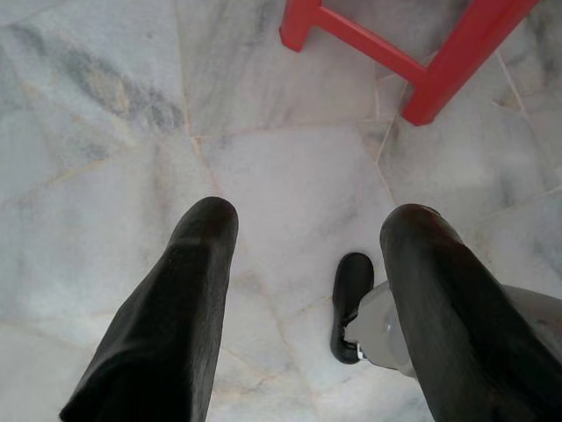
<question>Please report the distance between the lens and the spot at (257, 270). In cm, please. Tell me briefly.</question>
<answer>66.4 centimetres from the camera.</answer>
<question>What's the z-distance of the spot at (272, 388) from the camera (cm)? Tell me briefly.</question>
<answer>About 64.7 centimetres from the camera.</answer>
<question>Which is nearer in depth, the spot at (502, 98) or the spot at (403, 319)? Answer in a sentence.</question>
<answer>I'd say the spot at (403, 319).</answer>
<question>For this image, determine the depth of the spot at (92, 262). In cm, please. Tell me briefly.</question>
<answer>Approximately 66.6 centimetres.</answer>
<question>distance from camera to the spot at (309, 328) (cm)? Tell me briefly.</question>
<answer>65.5 centimetres, roughly.</answer>
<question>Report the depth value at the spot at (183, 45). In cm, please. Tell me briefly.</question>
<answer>Depth: 69.7 centimetres.</answer>
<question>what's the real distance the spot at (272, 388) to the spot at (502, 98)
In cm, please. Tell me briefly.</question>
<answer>Estimated: 71.2 centimetres.</answer>
